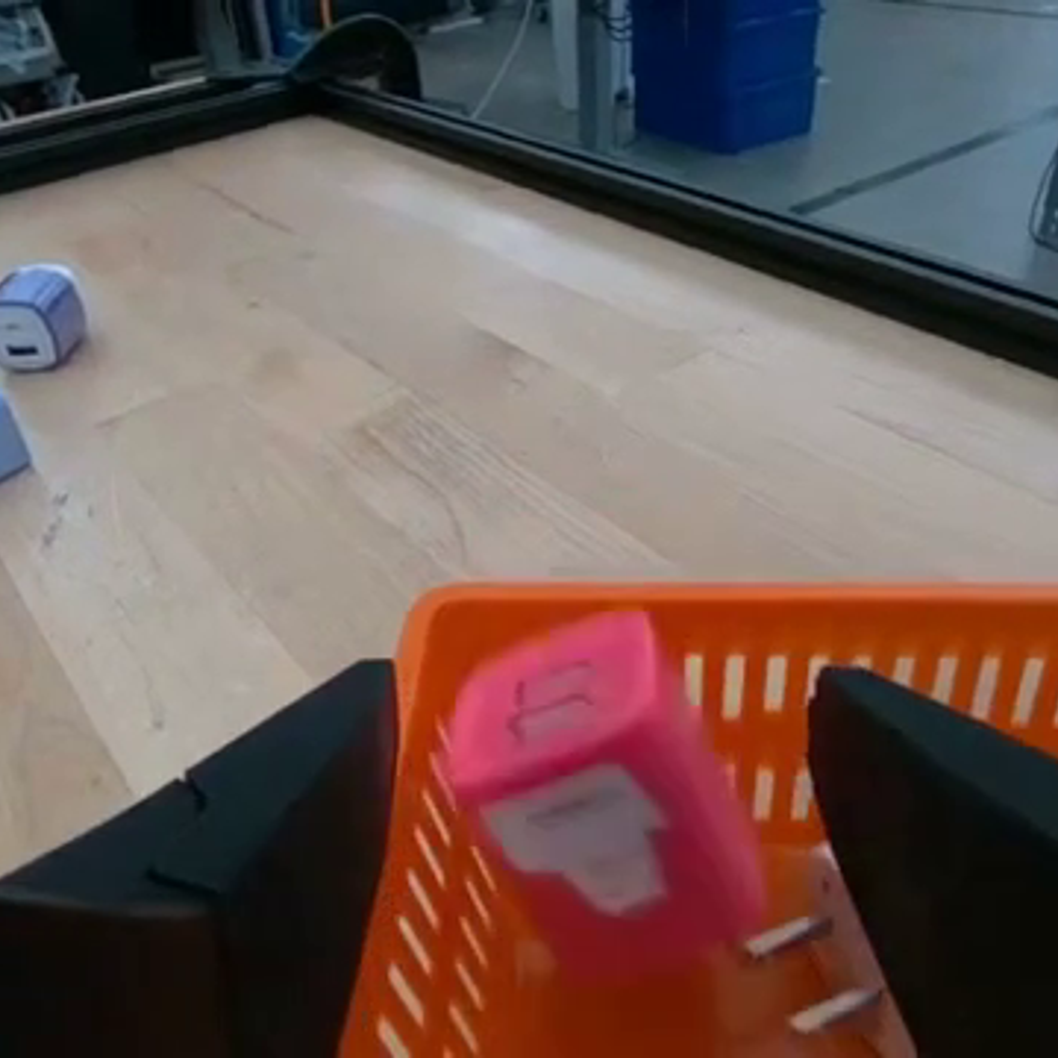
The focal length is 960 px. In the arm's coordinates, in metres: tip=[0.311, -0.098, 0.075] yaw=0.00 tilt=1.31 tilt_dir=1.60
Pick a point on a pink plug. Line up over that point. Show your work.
Pink plug: at (598, 771)
Going straight down, the gripper lands at: (610, 809)
Error right in the image ~ -0.001 m
Error up in the image ~ 0.002 m
Image right, in the arm's axes = (cos(yaw), sin(yaw)) = (cos(0.00), sin(0.00)) = (1.000, 0.000)
Image up, in the arm's axes = (-sin(yaw), cos(yaw)) = (0.000, 1.000)
Move = error right * image right + error up * image up = -0.001 * (1.000, 0.000) + 0.002 * (0.000, 1.000) = (-0.001, 0.002) m
Goal = tip + move = (0.311, -0.098) + (-0.001, 0.002) = (0.310, -0.096) m
Length of the move = sqrt((-0.001)**2 + 0.002**2) = 0.002 m
Lined up before moving (within 0.02 m)? 0.002 < 0.02, so yes
